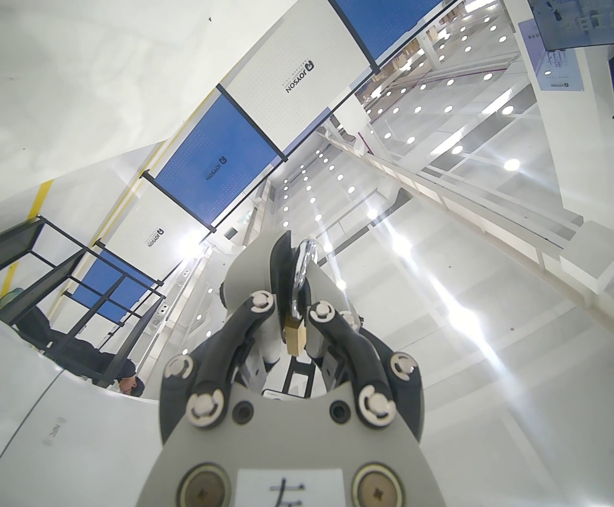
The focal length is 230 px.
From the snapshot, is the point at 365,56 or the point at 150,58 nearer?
the point at 150,58

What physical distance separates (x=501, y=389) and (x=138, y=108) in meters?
8.249

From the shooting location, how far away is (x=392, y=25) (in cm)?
232.2

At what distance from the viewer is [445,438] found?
227.24 inches

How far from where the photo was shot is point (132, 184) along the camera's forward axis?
3276 mm

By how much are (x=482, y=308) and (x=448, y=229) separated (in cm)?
283.5

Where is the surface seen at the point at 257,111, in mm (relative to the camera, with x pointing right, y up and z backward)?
(-503, 1785, -2818)

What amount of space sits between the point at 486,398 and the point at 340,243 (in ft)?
21.924

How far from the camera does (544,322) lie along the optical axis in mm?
5301

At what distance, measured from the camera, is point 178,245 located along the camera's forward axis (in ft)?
13.376

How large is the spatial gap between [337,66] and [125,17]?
3139mm

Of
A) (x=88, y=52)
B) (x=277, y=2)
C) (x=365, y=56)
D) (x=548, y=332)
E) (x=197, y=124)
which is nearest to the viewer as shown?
(x=88, y=52)

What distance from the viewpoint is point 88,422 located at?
12.90 inches

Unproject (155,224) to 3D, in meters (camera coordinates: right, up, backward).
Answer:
(-2.419, 0.507, -3.823)

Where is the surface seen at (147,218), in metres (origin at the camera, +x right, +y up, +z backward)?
(-2.522, 0.596, -3.760)

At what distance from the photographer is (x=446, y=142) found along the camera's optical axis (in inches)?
315.55

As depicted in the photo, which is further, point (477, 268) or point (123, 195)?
point (477, 268)

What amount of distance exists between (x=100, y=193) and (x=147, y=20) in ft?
10.978

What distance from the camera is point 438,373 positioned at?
661.2 centimetres

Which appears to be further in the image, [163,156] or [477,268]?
[477,268]

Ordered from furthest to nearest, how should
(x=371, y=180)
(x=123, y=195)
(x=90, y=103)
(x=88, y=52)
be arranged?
1. (x=371, y=180)
2. (x=123, y=195)
3. (x=90, y=103)
4. (x=88, y=52)

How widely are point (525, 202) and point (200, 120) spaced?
7.933 metres

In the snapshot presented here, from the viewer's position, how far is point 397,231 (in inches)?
350.72
